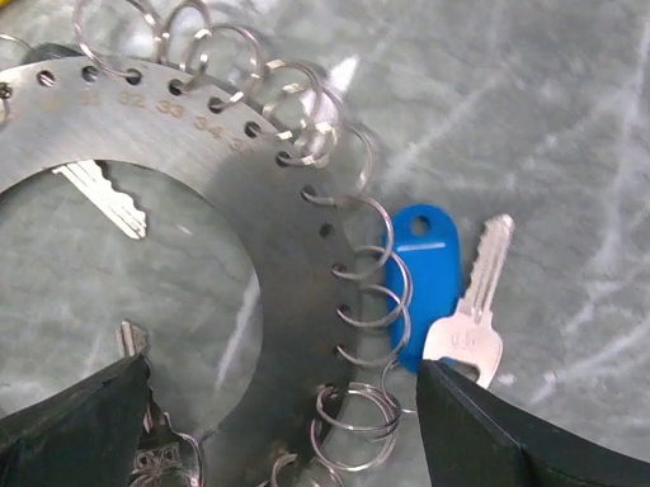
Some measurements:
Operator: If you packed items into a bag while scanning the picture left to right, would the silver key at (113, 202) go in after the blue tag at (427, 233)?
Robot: No
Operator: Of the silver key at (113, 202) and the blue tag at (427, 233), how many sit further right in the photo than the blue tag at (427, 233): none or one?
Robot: None
